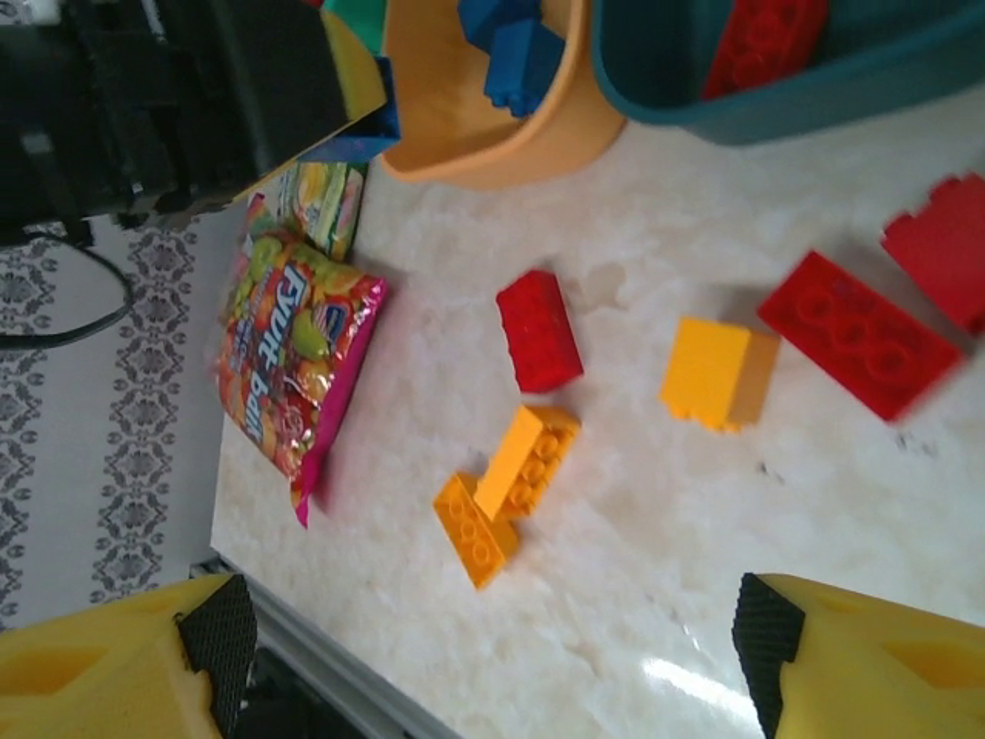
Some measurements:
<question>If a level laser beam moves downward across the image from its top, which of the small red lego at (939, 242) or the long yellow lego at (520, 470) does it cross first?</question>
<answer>The small red lego.</answer>
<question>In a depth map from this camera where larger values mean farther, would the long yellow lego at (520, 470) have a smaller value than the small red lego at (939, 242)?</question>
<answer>No.</answer>
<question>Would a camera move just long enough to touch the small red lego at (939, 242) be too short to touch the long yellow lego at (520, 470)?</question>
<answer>Yes.</answer>
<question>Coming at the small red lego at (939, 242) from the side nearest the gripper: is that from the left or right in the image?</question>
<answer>Left.</answer>
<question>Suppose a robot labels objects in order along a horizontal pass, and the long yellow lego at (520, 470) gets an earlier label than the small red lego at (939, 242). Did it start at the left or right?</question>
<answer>Left.</answer>
